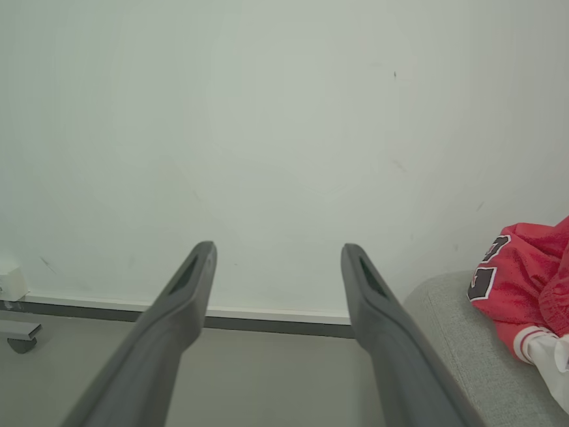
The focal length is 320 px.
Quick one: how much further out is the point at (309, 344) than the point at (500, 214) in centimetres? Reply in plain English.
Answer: The gap is 14.8 centimetres.
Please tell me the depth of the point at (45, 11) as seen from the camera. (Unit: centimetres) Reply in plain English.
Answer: The camera is 61.7 centimetres from the point at (45, 11).
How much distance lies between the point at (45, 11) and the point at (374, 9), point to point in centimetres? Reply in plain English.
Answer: 62.1 centimetres
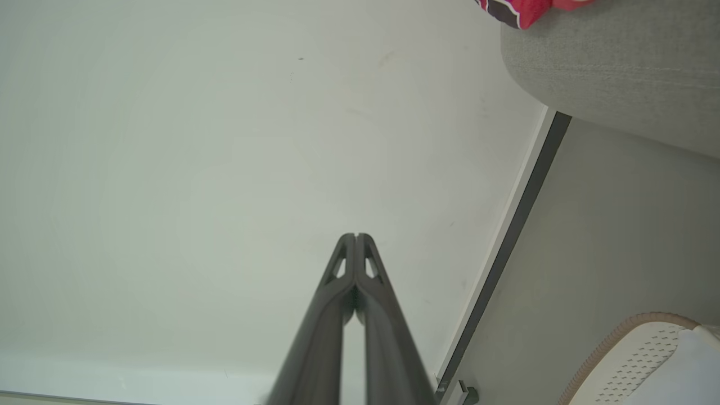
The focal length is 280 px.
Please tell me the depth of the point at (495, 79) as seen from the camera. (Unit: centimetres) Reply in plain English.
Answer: The camera is 55.7 centimetres from the point at (495, 79).
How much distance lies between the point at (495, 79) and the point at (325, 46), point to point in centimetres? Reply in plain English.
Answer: 34.8 centimetres
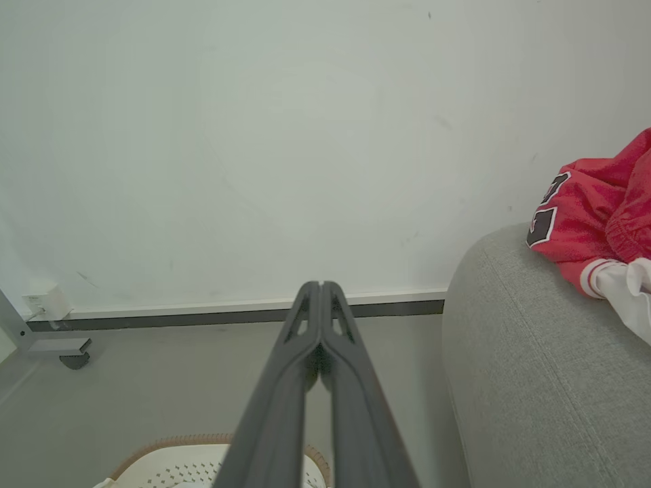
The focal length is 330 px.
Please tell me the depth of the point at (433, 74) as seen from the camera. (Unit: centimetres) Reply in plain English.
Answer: The camera is 56.4 centimetres from the point at (433, 74).
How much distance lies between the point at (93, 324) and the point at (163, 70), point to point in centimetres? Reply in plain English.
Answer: 73.3 centimetres
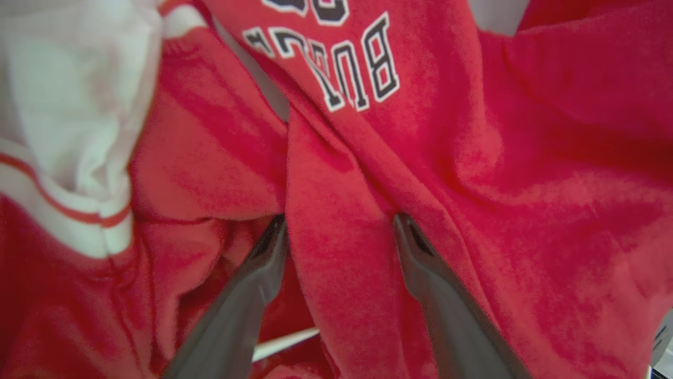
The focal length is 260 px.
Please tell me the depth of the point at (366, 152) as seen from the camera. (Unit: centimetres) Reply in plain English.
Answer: The camera is 10.0 centimetres from the point at (366, 152).
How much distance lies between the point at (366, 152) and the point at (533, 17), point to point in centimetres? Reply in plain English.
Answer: 11.8 centimetres
